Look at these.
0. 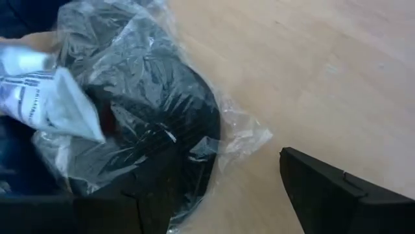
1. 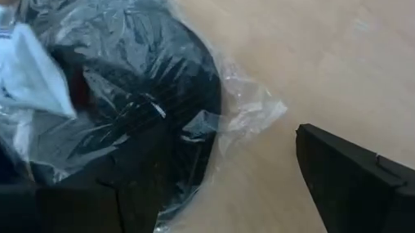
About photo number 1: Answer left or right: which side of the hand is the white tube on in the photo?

left

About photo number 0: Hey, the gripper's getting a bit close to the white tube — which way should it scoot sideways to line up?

left

